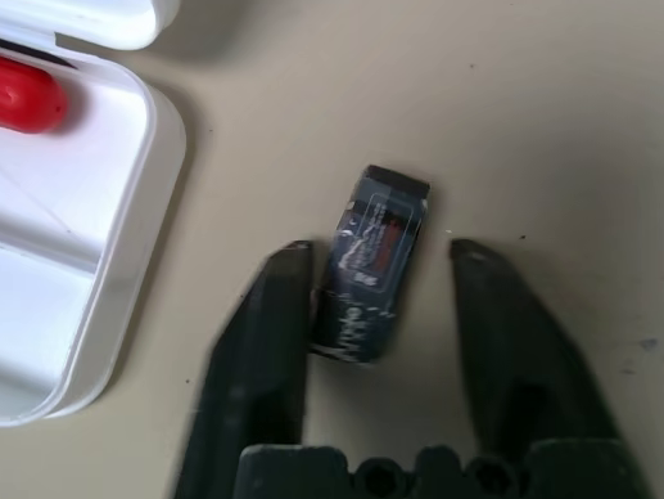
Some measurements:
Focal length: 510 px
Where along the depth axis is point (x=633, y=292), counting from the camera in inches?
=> 4.4 inches
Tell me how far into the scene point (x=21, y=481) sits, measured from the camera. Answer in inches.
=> 5.0 inches
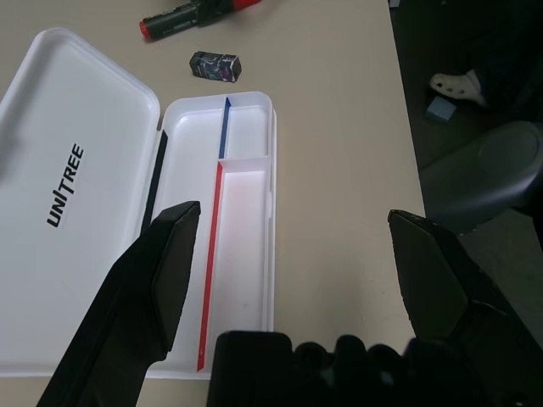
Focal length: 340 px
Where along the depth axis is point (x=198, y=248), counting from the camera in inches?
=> 8.5 inches
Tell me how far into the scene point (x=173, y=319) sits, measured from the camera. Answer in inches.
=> 3.6 inches
